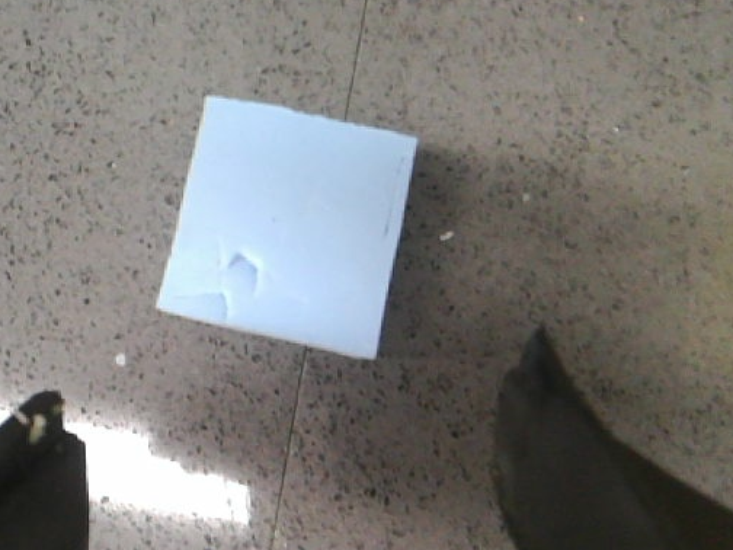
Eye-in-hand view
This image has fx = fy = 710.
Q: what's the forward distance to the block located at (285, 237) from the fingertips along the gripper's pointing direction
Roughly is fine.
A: About 8 centimeters.
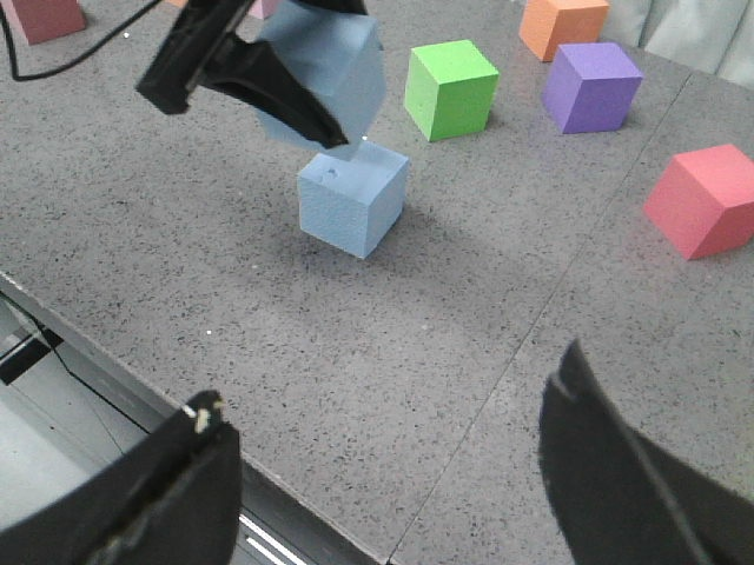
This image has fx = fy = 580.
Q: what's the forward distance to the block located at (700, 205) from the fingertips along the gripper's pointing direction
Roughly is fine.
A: About 34 centimeters.
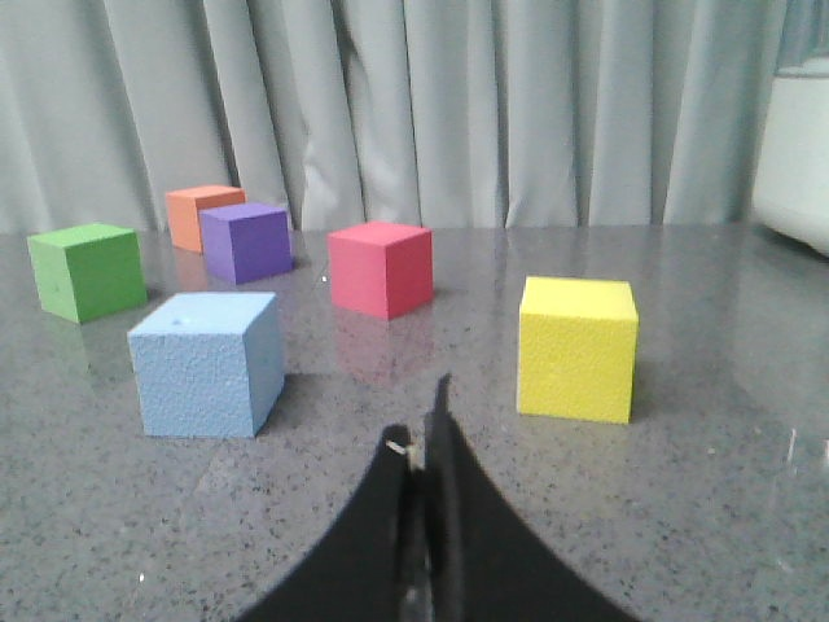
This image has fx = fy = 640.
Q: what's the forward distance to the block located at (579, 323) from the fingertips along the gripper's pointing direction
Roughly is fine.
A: About 21 centimeters.
